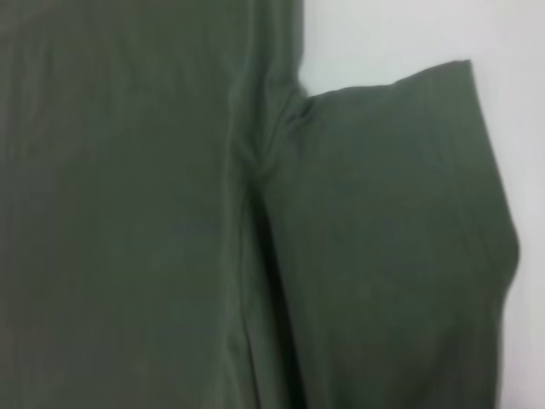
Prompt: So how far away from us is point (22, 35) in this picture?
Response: Looks like 42.9 cm.

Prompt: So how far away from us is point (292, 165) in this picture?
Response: Looks like 26.5 cm.

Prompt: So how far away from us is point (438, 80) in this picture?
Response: Looks like 24.8 cm.

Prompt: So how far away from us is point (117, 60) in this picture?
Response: Looks like 36.0 cm.

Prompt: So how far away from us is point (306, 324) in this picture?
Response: Looks like 23.9 cm.

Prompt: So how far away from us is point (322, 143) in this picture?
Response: Looks like 26.3 cm.

